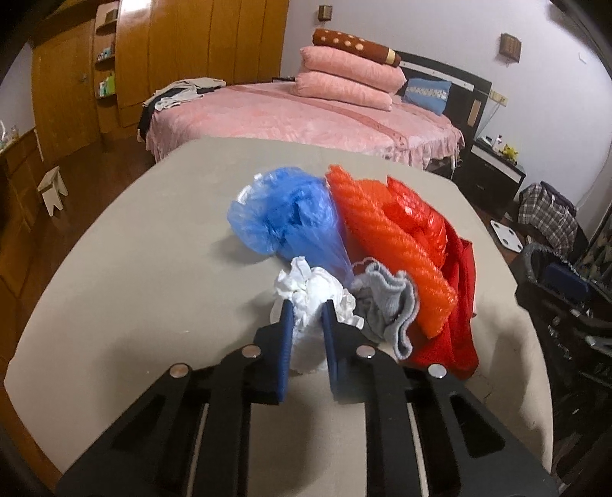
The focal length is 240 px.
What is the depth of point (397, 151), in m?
0.831
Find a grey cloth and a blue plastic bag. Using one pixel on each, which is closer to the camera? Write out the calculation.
Grey cloth: pixel (387, 299), depth: about 12.8 cm
Blue plastic bag: pixel (285, 214), depth: about 18.2 cm
Depths: 12.8 < 18.2
Closer to the camera: grey cloth
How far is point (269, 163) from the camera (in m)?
0.353
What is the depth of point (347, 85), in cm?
109.0
